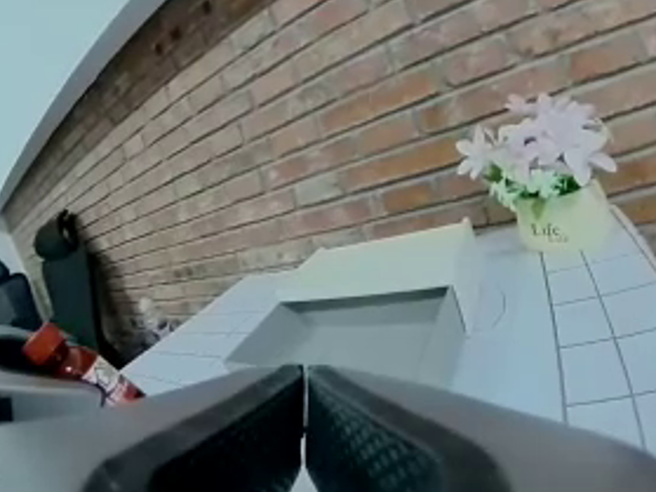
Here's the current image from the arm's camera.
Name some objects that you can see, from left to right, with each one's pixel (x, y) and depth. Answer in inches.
1. red bottle: [50, 349]; 8.9 in
2. white storage box: [405, 307]; 15.3 in
3. potted white flower: [539, 165]; 13.9 in

